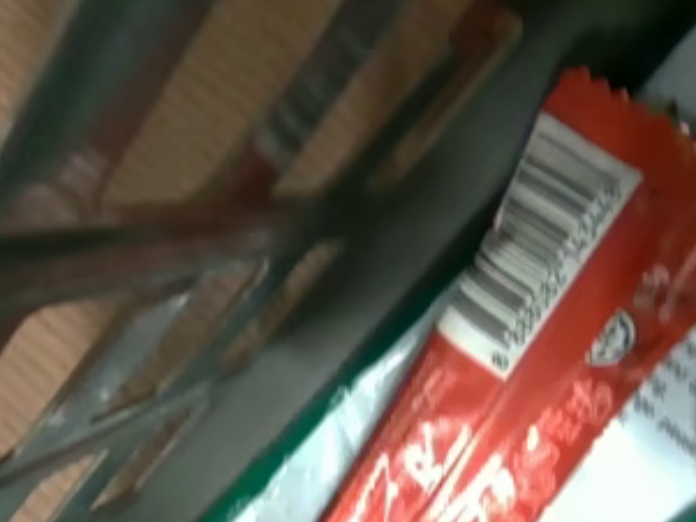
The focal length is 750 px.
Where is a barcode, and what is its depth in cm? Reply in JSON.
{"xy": [572, 185], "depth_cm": 9.7}
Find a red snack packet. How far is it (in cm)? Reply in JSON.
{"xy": [634, 213], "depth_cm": 9.6}
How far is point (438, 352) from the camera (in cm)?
10.5
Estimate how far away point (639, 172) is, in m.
0.095
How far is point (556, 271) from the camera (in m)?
0.098
